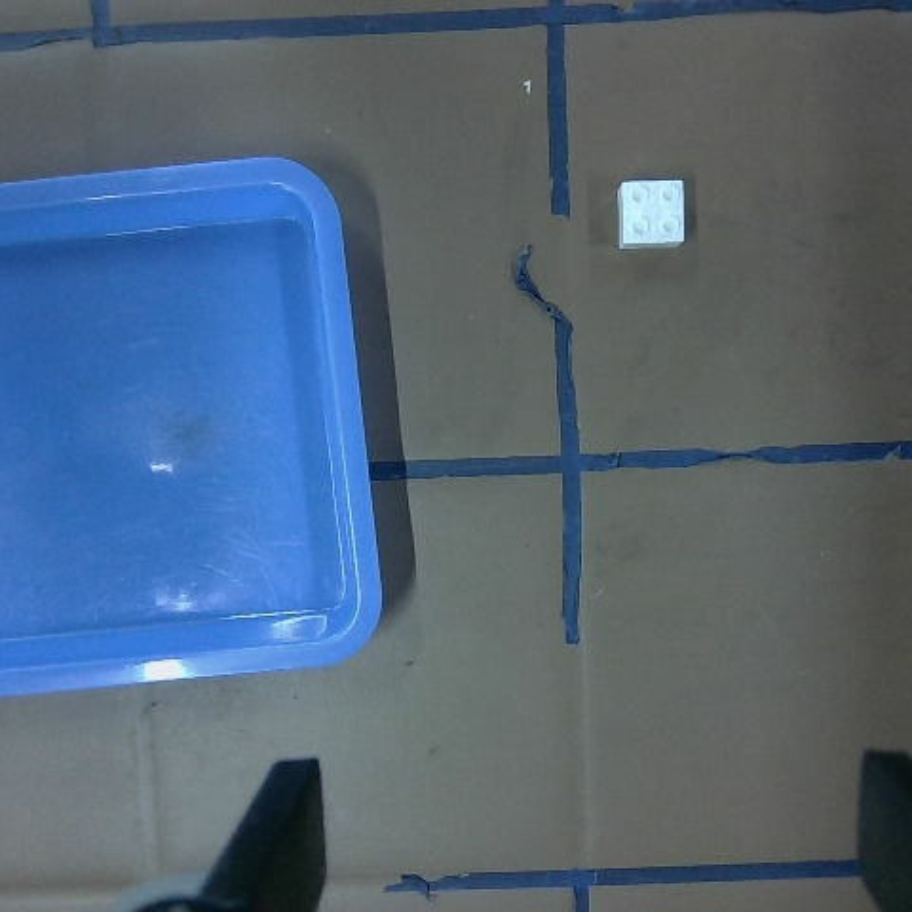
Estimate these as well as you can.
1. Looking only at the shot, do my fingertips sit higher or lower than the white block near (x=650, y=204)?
lower
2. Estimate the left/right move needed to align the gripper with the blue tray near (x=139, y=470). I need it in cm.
22.3 left
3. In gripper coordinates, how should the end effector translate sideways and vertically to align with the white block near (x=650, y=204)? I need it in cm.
5.4 right; 15.4 up
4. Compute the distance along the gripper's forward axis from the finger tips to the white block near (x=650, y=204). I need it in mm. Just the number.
314
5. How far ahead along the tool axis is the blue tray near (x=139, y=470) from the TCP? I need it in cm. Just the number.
32.9
